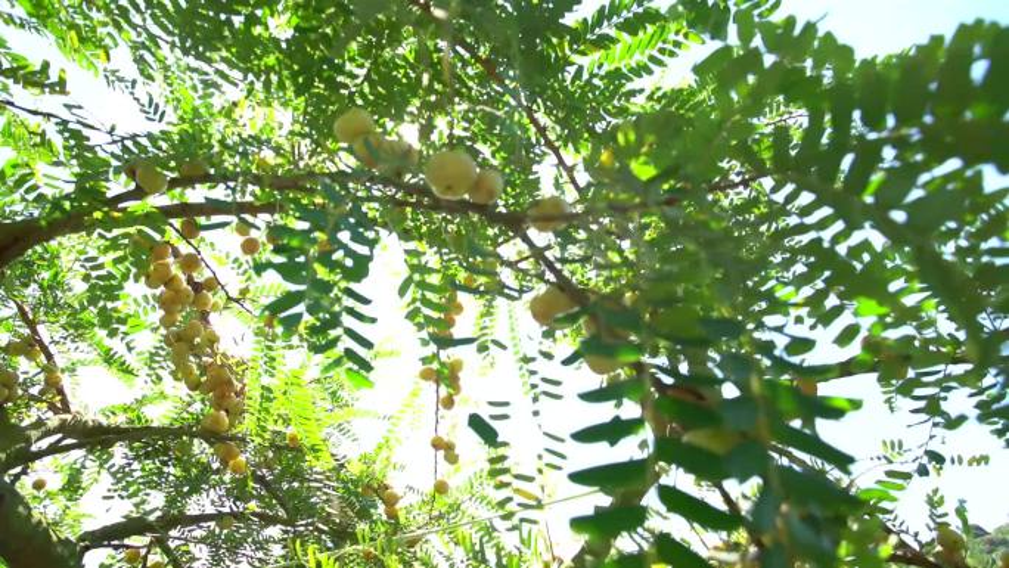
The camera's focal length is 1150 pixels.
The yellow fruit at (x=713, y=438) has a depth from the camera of 50.0 cm.
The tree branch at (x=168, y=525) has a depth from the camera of 139.6 cm.
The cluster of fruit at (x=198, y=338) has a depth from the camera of 116.1 cm.
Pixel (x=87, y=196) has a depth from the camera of 88.4 cm.
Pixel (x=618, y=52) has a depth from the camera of 91.1 cm.
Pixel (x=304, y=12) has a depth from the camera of 86.2 cm.
